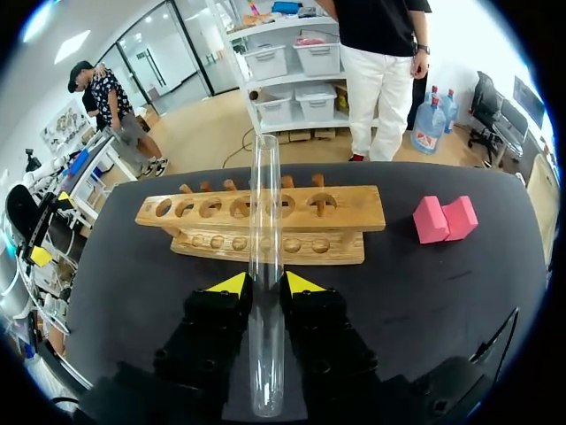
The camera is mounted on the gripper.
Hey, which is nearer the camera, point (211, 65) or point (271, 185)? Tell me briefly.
Looks like point (271, 185).

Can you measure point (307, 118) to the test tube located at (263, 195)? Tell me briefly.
Straight line: 143.3 cm.

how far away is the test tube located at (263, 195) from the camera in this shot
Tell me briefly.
Roughly 11.4 cm.

